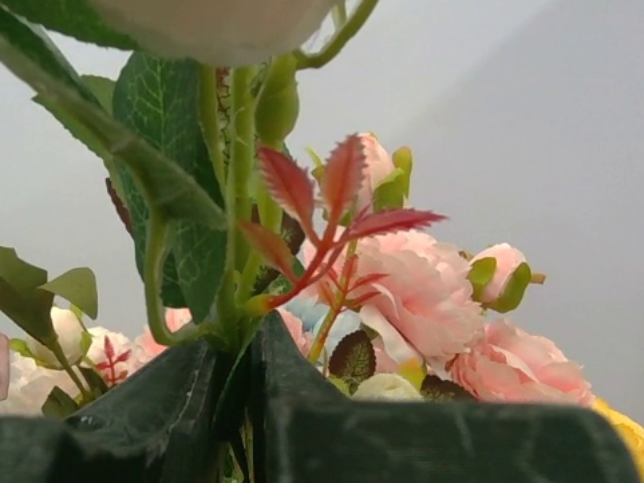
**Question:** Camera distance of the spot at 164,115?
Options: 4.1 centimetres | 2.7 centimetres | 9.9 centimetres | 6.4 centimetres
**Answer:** 9.9 centimetres

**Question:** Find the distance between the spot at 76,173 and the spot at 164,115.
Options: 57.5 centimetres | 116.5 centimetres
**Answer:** 57.5 centimetres

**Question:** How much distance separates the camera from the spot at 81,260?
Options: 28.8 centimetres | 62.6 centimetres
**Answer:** 62.6 centimetres

